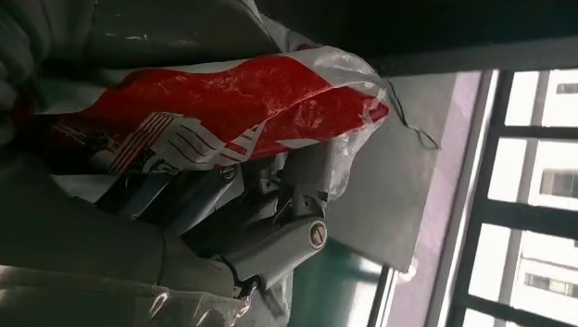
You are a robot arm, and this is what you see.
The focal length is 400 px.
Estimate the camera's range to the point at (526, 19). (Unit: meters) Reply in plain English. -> In camera coordinates, the point at (526, 19) has a depth of 0.272m.
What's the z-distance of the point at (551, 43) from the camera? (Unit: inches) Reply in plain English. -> Seen from the camera, the point at (551, 43) lies at a depth of 10.2in.
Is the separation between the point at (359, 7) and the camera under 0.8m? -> yep
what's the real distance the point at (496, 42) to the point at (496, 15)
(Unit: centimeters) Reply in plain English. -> The distance of the point at (496, 42) from the point at (496, 15) is about 2.3cm.
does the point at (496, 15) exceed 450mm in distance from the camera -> nope
